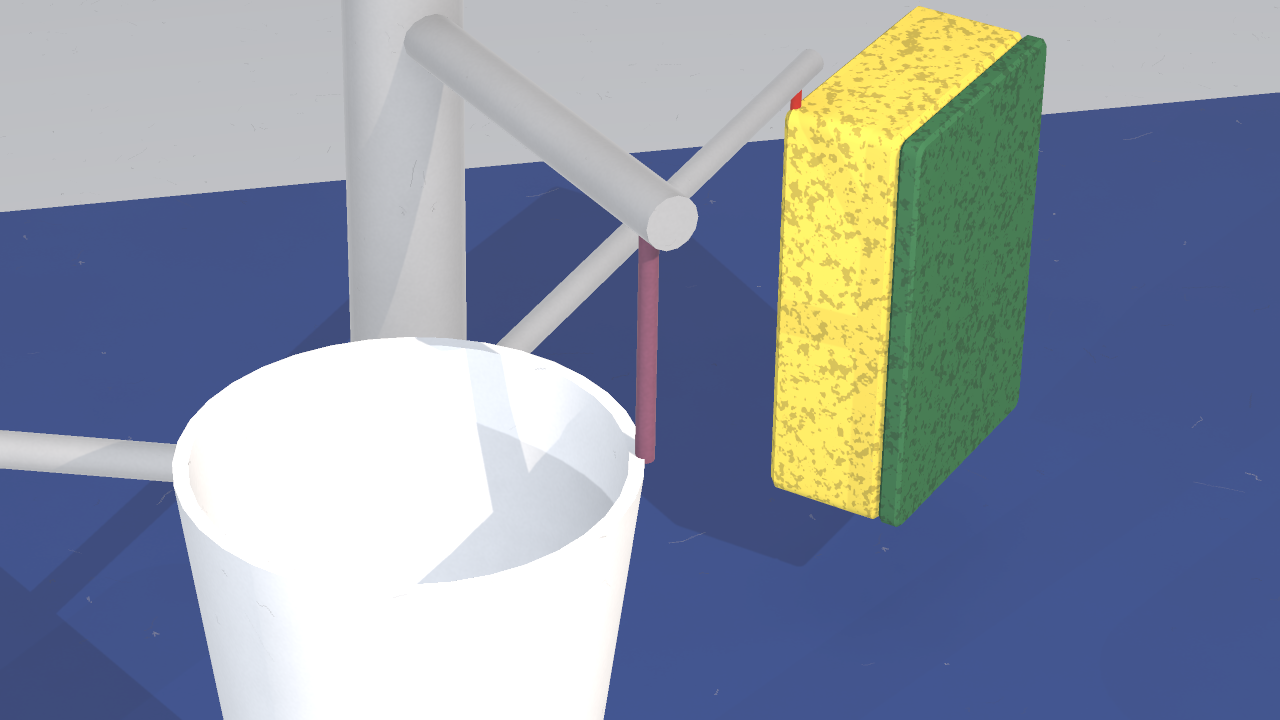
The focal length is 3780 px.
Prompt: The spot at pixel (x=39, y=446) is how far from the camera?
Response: 31.8 inches

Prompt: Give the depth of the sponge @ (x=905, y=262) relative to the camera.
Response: 37.2 inches

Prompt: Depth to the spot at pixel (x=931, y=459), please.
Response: 39.1 inches

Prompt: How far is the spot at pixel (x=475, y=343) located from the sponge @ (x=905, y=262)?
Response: 8.8 inches

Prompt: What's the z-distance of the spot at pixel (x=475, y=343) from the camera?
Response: 29.4 inches

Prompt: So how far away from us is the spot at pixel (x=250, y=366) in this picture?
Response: 44.2 inches

